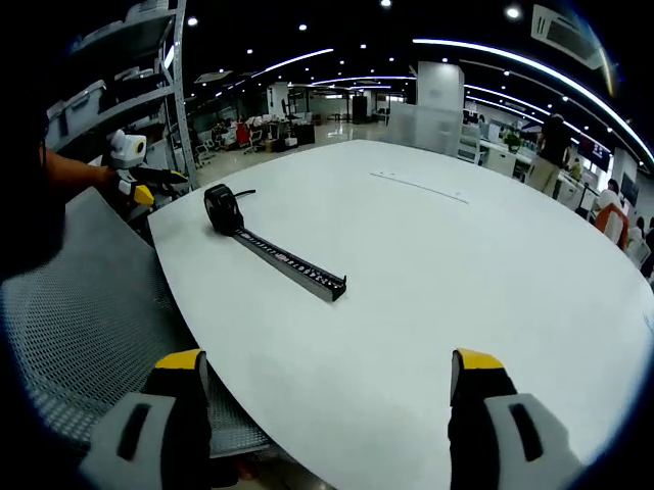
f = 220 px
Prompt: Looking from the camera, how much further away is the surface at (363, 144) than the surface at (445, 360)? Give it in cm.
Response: 87.0 centimetres.

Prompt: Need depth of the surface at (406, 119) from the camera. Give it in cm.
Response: 107.5 centimetres.

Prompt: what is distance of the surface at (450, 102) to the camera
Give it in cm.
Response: 424.8 centimetres.

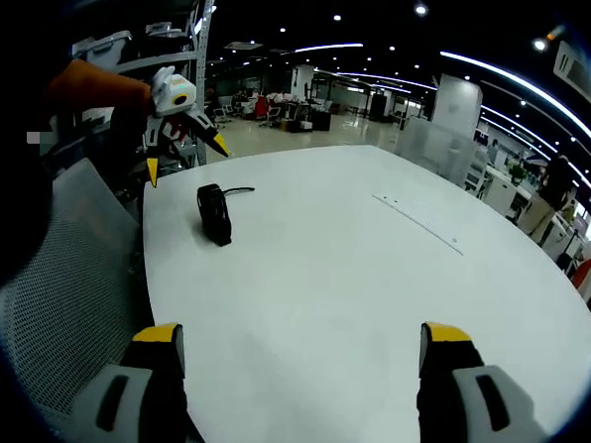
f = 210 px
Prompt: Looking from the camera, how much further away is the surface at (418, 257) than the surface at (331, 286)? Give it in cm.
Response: 6.7 centimetres.

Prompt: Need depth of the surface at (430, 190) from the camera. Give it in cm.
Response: 68.1 centimetres.

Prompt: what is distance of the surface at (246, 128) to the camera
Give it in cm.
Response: 447.8 centimetres.

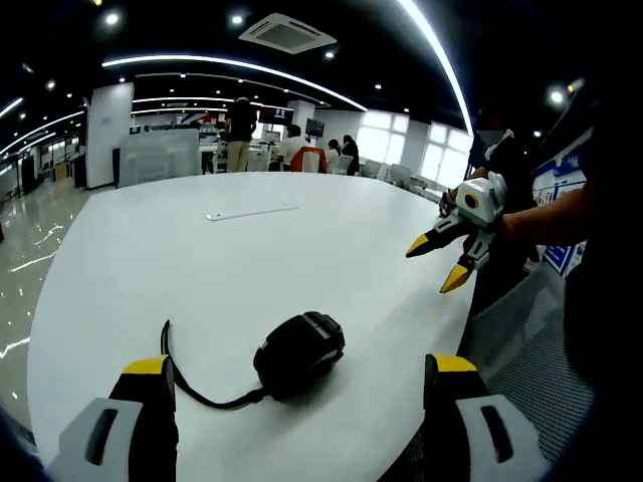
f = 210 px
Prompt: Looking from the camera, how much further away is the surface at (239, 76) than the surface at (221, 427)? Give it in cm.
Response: 365.8 centimetres.

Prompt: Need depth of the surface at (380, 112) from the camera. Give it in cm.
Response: 529.0 centimetres.

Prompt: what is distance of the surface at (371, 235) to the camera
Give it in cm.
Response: 59.9 centimetres.

